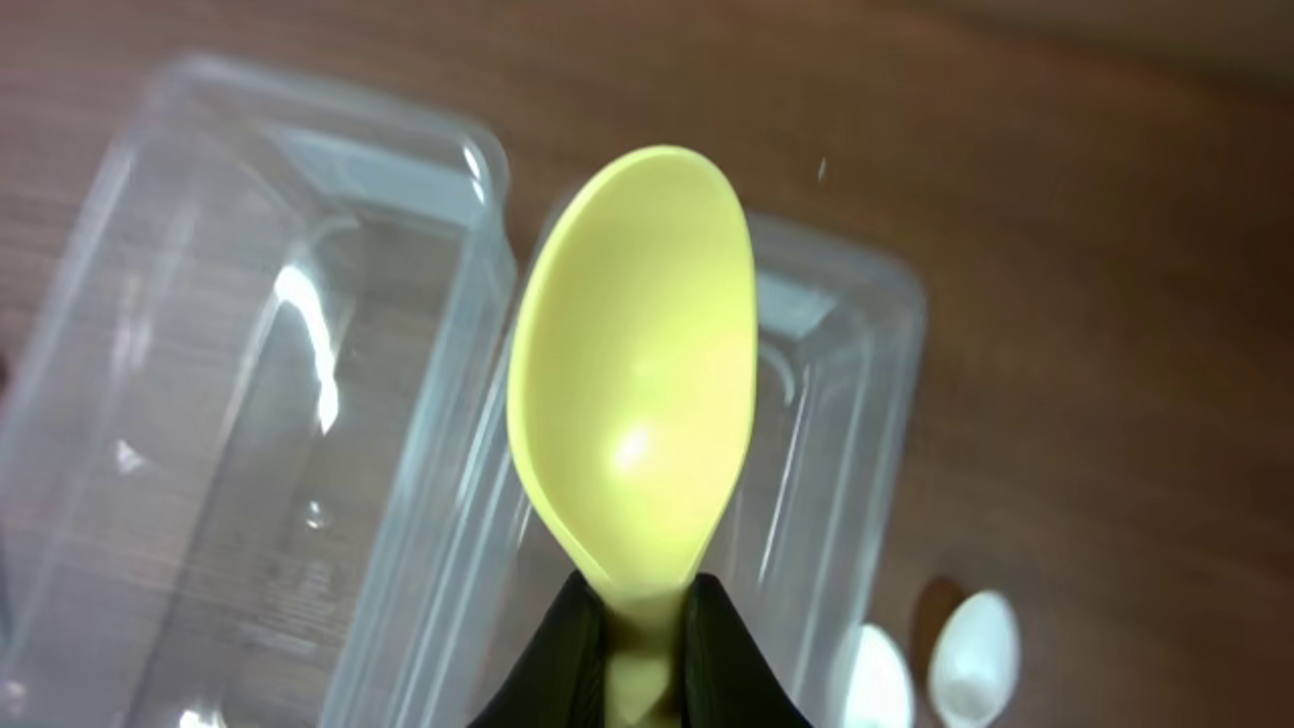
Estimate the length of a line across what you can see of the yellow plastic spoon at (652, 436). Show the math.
Real size ≈ 3.2 cm
Endpoints: (507, 427), (747, 443)
Size in the image = √((747 - 507)² + (443 - 427)²) = 241 px
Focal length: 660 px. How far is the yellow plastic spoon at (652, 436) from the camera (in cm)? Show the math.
Distance = focal length · real size / size in the image = 660 · 3.2 / 241 = 8.8 cm
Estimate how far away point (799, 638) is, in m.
0.296
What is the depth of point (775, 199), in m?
0.332
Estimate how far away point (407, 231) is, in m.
0.322
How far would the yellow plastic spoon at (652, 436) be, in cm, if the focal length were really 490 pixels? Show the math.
Distance = focal length · real size / size in the image = 490 · 3.2 / 241 = 6.5 cm
